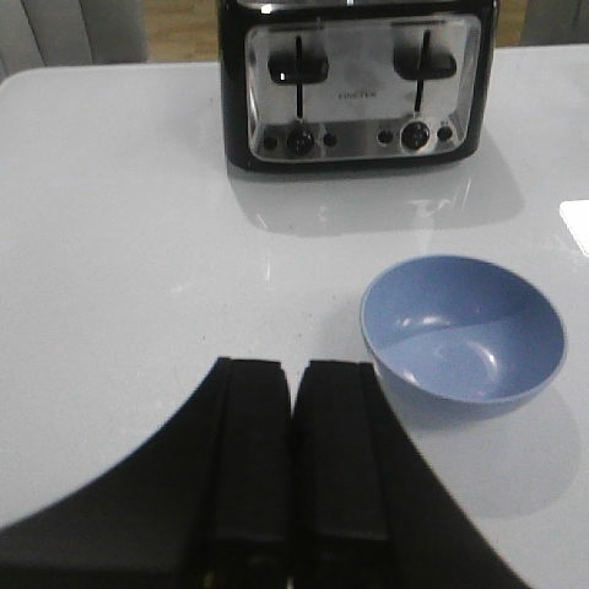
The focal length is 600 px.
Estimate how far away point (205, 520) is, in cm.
7.2
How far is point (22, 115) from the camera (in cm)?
73.3
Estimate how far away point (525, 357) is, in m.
0.418
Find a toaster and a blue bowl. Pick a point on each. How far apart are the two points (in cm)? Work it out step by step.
Toaster: pixel (334, 82), depth ≈ 56.3 cm
Blue bowl: pixel (457, 328), depth ≈ 46.1 cm
Offset across the image ≈ 23.5 cm
Depth offset = 56.3 − 46.1 = 10.2 cm
Distance = √(offset across the image² + depth offset²) = √(23.5² + 10.2²) = 25.6 cm
